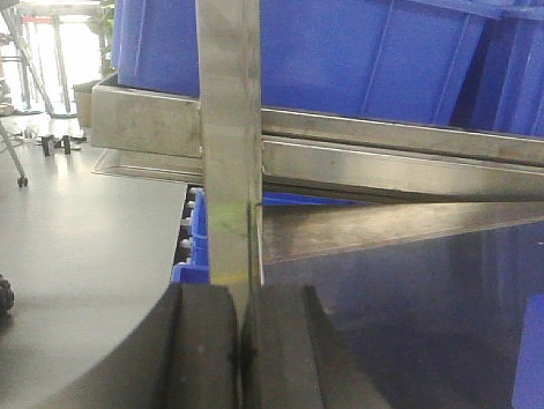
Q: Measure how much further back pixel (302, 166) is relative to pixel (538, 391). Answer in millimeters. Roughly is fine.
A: 323 mm
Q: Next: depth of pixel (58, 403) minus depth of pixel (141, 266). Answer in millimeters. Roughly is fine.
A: -1783 mm
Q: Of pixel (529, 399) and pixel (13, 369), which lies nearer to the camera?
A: Pixel (529, 399)
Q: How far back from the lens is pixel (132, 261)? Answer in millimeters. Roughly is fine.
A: 1882 mm
